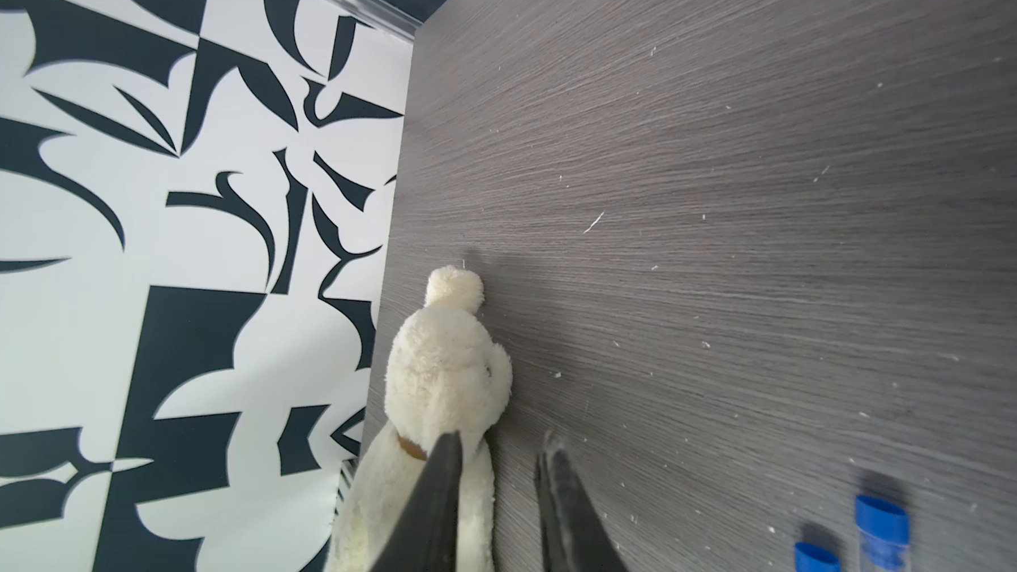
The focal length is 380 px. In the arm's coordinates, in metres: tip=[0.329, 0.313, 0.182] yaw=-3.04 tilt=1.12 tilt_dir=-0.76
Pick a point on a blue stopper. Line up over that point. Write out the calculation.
Blue stopper: at (879, 516)
Spot straight below the gripper: (513, 452)
Offset right in the image ≈ 0.033 m
Offset up in the image ≈ -0.034 m
Image right, in the arm's axes = (cos(yaw), sin(yaw)) = (cos(-3.04), sin(-3.04)) = (-0.995, -0.101)
Image up, in the arm's axes = (-sin(yaw), cos(yaw)) = (0.101, -0.995)
Move = offset right · image right + offset up · image up = 0.033 · (-0.995, -0.101) + (-0.034) · (0.101, -0.995) = (-0.036, 0.030) m
Target = tip + move = (0.329, 0.313) + (-0.036, 0.030) = (0.293, 0.343) m
Distance to move = √((-0.036)² + 0.030²) = 0.047 m
Lined up to begin with (within 0.02 m)? 0.047 ≥ 0.02, so no
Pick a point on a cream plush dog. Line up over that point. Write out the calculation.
Cream plush dog: at (449, 370)
Spot straight below the gripper: (513, 452)
Offset right in the image ≈ -0.178 m
Offset up in the image ≈ 0.012 m
Image right, in the arm's axes = (cos(yaw), sin(yaw)) = (cos(-3.04), sin(-3.04)) = (-0.995, -0.101)
Image up, in the arm's axes = (-sin(yaw), cos(yaw)) = (0.101, -0.995)
Move = offset right · image right + offset up · image up = -0.178 · (-0.995, -0.101) + 0.012 · (0.101, -0.995) = (0.178, 0.006) m
Target = tip + move = (0.329, 0.313) + (0.178, 0.006) = (0.507, 0.319) m
Distance to move = √(0.178² + 0.006²) = 0.178 m
Lined up to begin with (within 0.02 m)? 0.178 ≥ 0.02, so no
